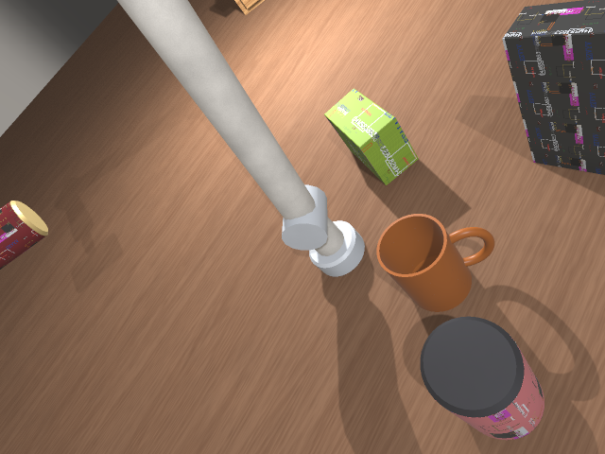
The Euclidean distance from the can at column 482, row 377 to the mug at column 420, row 250 measures 0.20 m.
Looking through the camera, the mug at column 420, row 250 is about 0.46 m away.
The direct distance between the box at column 371, row 135 and the spot at pixel column 534, row 111 works out to 0.19 m.
Comparing the can at column 482, row 377 and the box at column 371, row 135, the more distant object is the box.
The distance from the camera to the spot at pixel column 500, row 411 is 0.27 m.
The photo places the spot at pixel column 529, row 206 at a depth of 0.44 m.
The photo places the spot at pixel column 431, row 428 at a depth of 0.38 m.
Measured from the camera, the spot at pixel column 534, row 111 is 0.40 m away.
